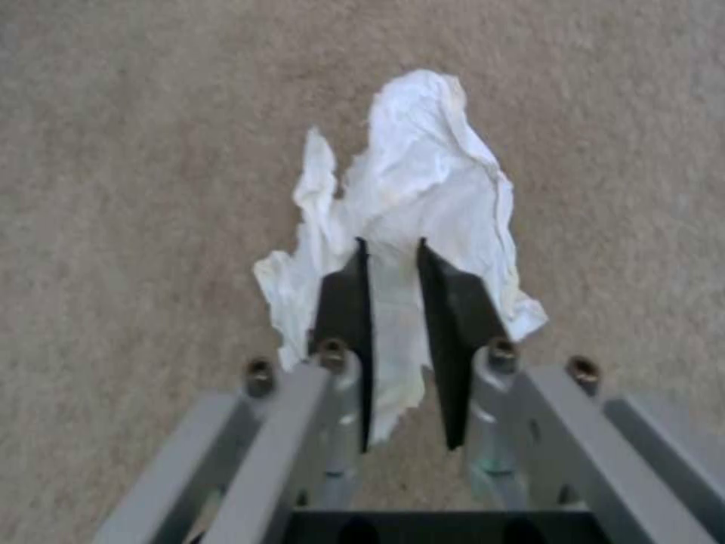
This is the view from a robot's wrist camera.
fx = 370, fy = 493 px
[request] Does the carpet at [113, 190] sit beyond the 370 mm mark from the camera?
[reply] No
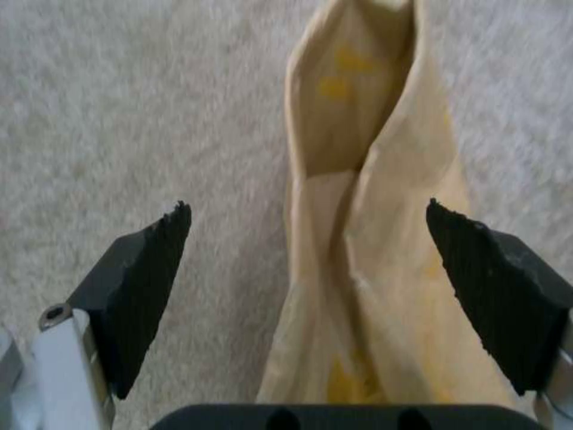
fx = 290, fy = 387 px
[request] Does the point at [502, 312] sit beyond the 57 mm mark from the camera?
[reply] Yes
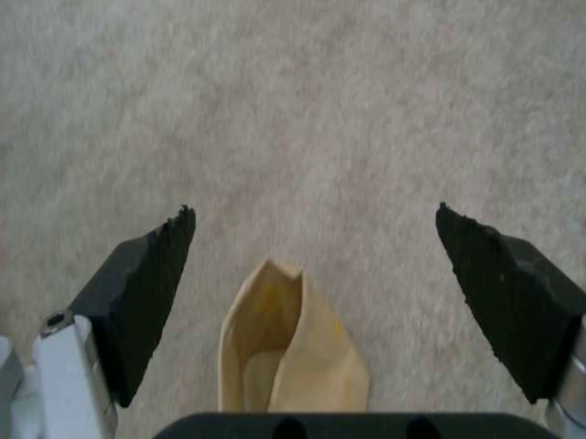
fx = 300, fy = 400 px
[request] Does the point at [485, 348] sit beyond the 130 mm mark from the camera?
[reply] Yes
